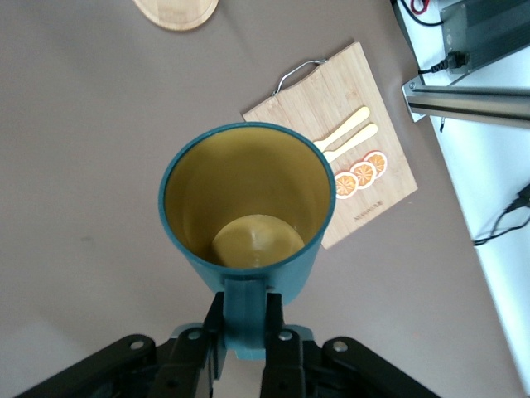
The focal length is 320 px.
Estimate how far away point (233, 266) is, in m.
0.213
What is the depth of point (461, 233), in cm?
78.3
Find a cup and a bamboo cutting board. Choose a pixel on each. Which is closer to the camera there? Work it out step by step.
Cup: at (249, 186), depth ≈ 20.7 cm
Bamboo cutting board: at (341, 86), depth ≈ 57.2 cm
Comparison: 20.7 < 57.2
Answer: cup
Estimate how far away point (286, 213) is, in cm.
22.2
